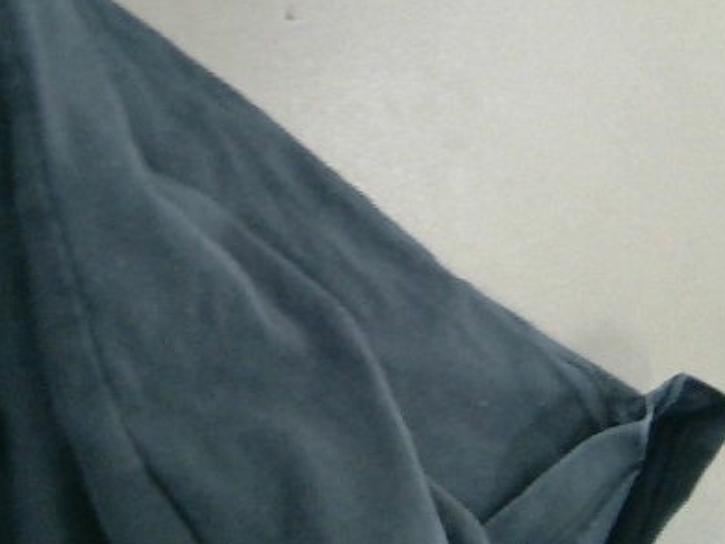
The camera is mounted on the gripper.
Seen from the camera, the surface at (292, 225) lies at a depth of 226 mm.
Along the viewing axis, the surface at (266, 168) lies beyond the surface at (123, 366) by 77 mm.
The range from the camera to the surface at (6, 155) is 156 mm.
Between the surface at (6, 155) and the surface at (355, 162), the distance is 121 mm.
Between the surface at (355, 162) and the surface at (323, 346), the one closer to the camera is the surface at (323, 346).
The distance separating the surface at (266, 168) and the surface at (323, 346) is roughly 67 mm.
In this image, the depth of the surface at (423, 71) is roughly 280 mm.
The surface at (123, 366) and the surface at (292, 225) sit about 84 mm from each other.
